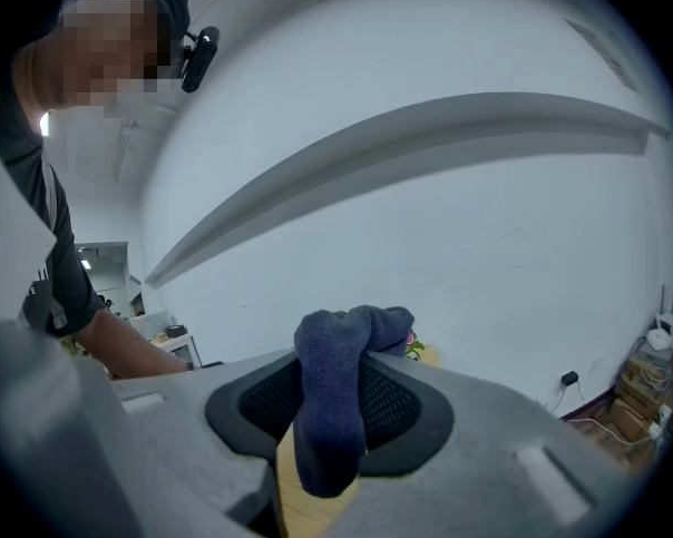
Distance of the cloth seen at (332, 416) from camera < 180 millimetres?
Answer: yes
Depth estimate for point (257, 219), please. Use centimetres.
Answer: 75.3 centimetres
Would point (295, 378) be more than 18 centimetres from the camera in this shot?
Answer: no
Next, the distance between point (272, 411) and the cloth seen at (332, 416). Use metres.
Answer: 0.040 metres
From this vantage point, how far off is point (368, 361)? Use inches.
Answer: 3.5 inches
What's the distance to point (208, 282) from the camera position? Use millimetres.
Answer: 979 millimetres
